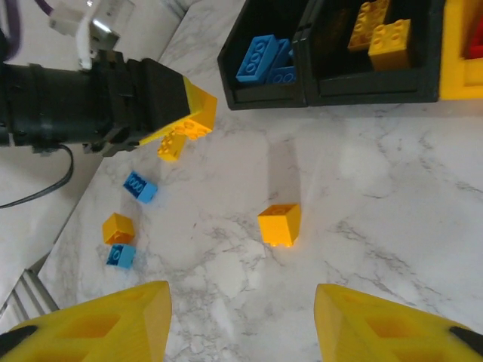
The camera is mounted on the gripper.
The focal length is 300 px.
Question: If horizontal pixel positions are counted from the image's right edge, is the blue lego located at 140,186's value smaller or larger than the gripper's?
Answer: larger

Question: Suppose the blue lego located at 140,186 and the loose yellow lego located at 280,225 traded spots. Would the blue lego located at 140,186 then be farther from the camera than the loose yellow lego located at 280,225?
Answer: no

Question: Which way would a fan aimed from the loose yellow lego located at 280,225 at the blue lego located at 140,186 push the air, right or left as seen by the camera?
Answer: left

